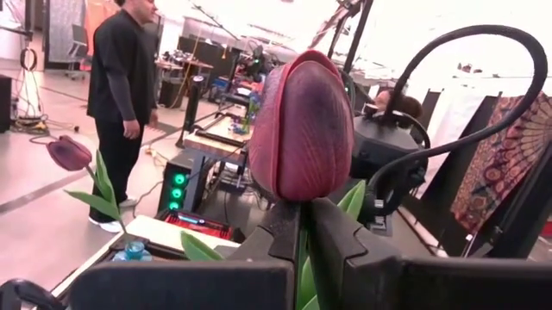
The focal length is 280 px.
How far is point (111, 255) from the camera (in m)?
0.565
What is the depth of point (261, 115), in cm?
9.6
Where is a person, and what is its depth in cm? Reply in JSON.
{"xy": [125, 78], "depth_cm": 157.4}
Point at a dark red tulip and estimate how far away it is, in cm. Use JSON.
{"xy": [302, 125], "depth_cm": 9.1}
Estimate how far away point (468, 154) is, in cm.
279.1
